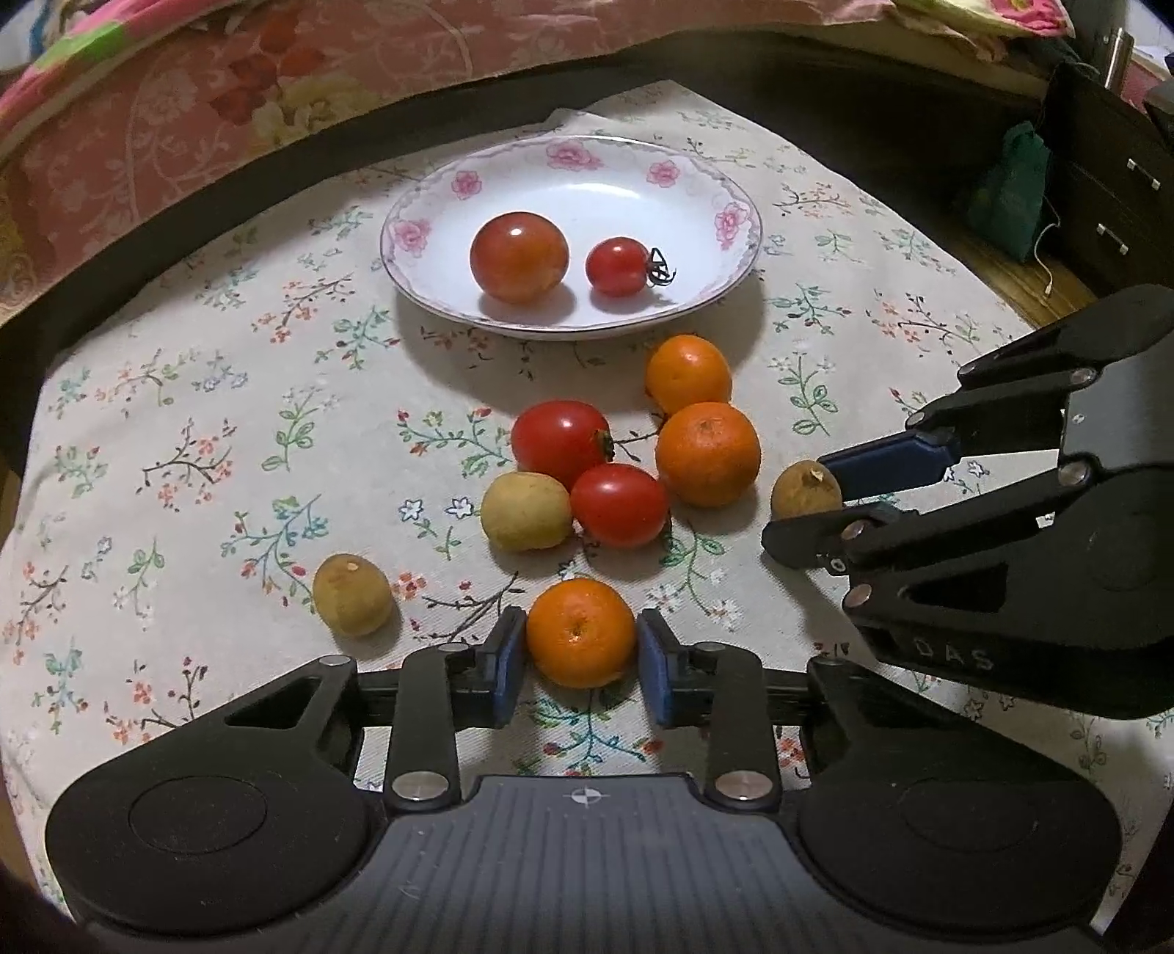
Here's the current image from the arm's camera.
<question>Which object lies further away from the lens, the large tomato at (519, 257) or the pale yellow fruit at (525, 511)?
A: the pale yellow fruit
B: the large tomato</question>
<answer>B</answer>
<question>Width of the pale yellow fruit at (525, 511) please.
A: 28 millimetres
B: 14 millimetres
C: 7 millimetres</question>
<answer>A</answer>
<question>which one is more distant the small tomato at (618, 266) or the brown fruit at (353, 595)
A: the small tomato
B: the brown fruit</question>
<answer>A</answer>
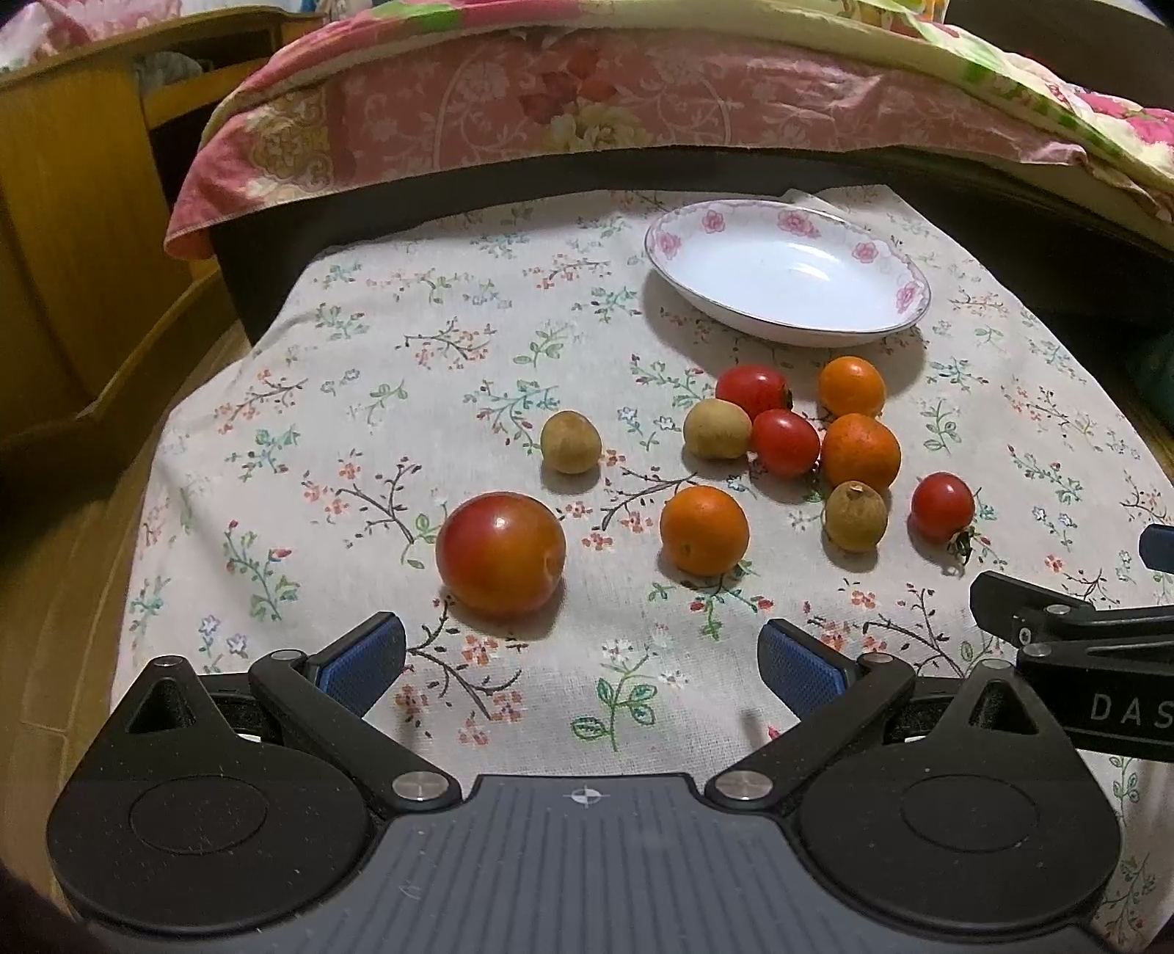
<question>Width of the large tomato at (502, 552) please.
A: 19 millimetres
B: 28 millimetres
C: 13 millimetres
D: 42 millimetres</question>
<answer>D</answer>
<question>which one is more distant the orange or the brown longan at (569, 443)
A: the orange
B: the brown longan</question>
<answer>B</answer>
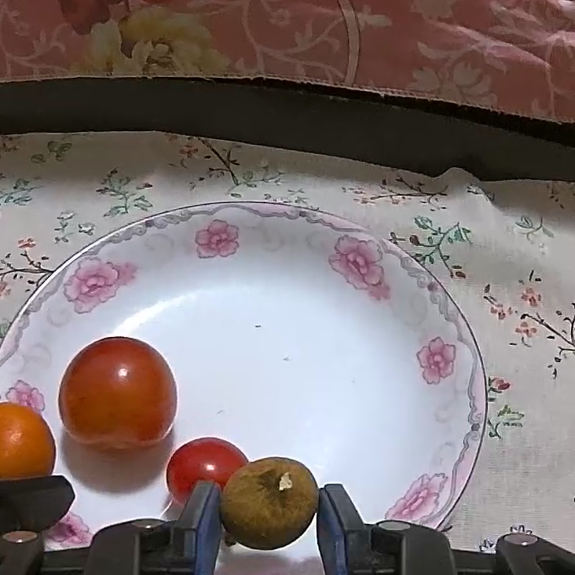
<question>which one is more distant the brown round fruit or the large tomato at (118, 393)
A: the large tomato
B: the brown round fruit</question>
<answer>A</answer>
